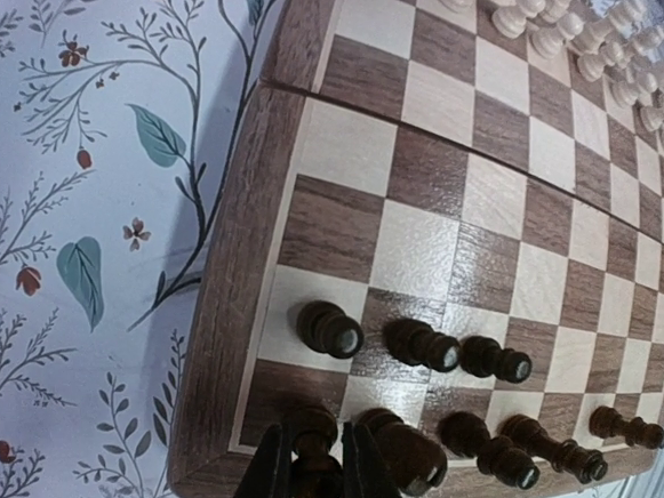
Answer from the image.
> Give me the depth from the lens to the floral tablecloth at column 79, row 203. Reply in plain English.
Approximately 12.6 cm.
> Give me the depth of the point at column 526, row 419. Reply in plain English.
Approximately 13.5 cm.
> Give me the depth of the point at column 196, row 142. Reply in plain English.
Approximately 13.9 cm.
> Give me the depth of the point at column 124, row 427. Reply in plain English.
Approximately 12.4 cm.
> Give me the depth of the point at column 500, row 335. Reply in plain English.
Approximately 13.9 cm.
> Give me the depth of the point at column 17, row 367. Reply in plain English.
Approximately 11.4 cm.
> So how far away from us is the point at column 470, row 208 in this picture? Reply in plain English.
I'd say 13.8 cm.
